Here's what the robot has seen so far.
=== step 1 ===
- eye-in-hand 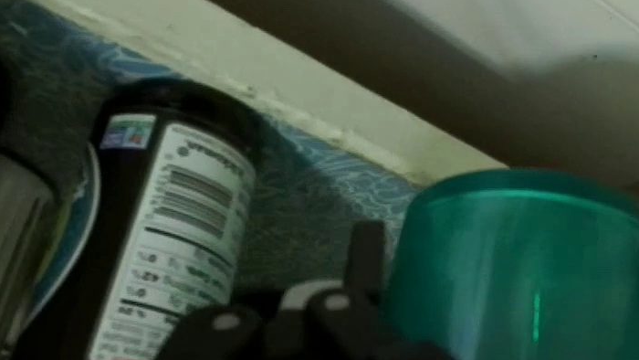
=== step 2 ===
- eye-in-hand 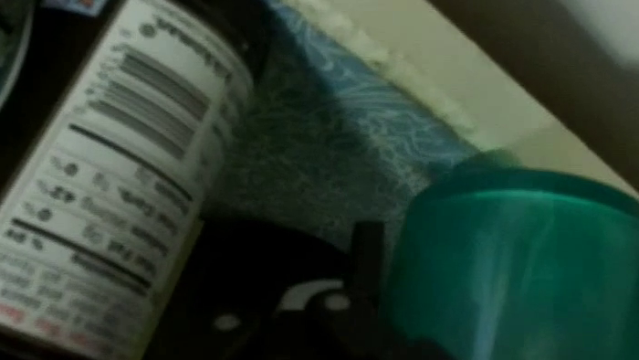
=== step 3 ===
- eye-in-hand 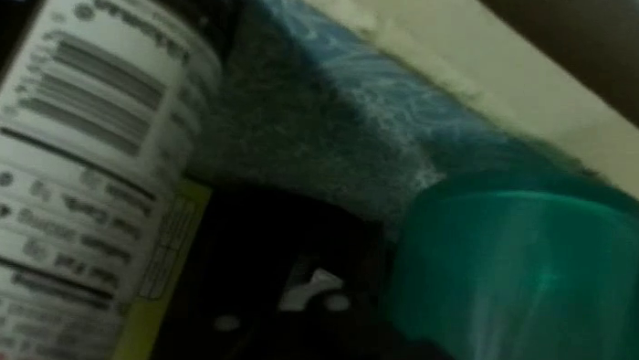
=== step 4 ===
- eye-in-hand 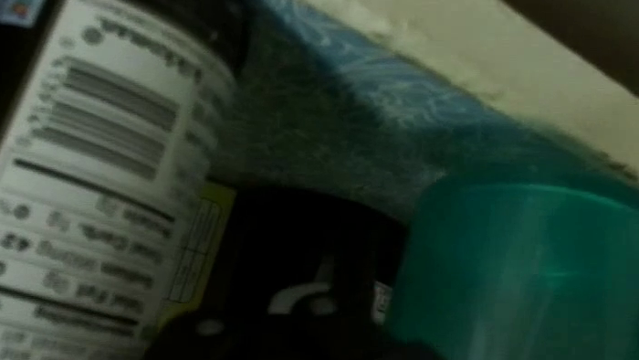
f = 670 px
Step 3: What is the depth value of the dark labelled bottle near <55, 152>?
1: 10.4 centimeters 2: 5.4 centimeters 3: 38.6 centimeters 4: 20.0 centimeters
1
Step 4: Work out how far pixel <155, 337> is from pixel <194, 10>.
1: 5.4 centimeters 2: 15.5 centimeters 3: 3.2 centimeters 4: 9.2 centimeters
1
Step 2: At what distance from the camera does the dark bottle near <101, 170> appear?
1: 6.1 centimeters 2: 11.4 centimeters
2
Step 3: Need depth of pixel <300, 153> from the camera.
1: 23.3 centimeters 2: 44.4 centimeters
1
